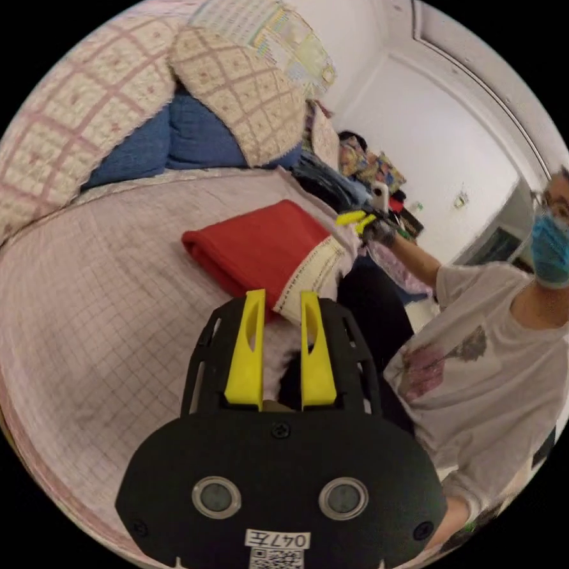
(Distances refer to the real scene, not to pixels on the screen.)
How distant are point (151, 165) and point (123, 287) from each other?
0.480 metres

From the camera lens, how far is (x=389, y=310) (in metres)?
0.511

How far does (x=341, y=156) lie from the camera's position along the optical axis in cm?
205.2

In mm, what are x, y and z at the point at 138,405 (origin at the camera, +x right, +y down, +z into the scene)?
(-182, 149, 146)

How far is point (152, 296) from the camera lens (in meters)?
0.245

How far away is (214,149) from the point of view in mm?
599

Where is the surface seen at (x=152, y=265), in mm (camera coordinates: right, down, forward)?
(-240, -37, 273)

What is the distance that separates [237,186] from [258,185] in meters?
0.139

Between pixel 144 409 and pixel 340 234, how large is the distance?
3.051 feet

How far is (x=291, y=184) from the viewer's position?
978 millimetres

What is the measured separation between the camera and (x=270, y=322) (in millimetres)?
333

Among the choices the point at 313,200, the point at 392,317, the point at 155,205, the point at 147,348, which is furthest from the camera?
the point at 313,200

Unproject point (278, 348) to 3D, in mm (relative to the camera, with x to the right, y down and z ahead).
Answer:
(-11, 114, 309)

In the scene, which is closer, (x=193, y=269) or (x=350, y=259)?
(x=193, y=269)

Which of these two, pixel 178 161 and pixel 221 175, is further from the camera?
pixel 221 175

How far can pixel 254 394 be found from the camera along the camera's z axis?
0.061 metres

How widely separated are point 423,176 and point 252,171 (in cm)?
270.0

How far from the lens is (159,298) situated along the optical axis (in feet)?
0.819

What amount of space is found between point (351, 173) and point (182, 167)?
238.3 cm

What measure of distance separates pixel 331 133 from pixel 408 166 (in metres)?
1.453

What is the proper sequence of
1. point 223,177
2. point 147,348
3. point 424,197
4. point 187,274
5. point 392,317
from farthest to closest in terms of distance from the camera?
point 424,197 → point 223,177 → point 392,317 → point 187,274 → point 147,348

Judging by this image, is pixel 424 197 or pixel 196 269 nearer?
pixel 196 269

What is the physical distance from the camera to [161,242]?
313mm
